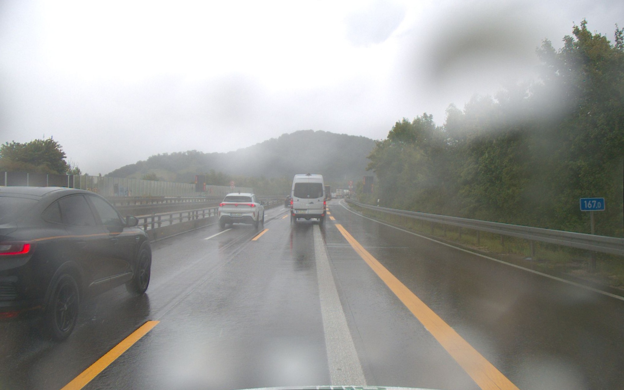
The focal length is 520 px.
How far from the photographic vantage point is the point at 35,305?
4609 millimetres

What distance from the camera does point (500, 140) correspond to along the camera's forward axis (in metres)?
24.8

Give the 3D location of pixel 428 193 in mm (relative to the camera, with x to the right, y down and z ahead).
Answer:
(8438, 142, 39854)

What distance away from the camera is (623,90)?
15230 mm

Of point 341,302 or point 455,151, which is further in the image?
point 455,151

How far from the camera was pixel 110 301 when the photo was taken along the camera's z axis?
22.7 ft

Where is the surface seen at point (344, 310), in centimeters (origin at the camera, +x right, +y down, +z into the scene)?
(38, 155, 718)

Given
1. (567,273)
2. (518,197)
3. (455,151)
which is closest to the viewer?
(567,273)

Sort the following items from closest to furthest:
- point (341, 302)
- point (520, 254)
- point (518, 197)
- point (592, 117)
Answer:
point (341, 302), point (520, 254), point (592, 117), point (518, 197)

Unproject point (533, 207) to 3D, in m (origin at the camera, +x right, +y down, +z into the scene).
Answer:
(9.04, 0.61, 21.93)

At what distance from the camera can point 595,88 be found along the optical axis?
1649cm

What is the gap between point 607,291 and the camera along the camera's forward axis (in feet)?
28.6

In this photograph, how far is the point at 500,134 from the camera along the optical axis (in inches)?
986

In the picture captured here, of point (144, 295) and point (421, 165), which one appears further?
point (421, 165)

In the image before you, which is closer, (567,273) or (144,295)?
(144,295)

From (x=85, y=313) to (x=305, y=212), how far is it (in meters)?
22.1

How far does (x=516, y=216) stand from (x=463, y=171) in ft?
26.4

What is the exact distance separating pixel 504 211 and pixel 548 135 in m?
5.65

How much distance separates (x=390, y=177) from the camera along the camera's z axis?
200ft

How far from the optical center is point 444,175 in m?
35.1

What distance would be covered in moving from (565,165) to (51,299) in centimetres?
1797

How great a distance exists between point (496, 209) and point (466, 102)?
8604mm

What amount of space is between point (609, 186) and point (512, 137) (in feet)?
27.0
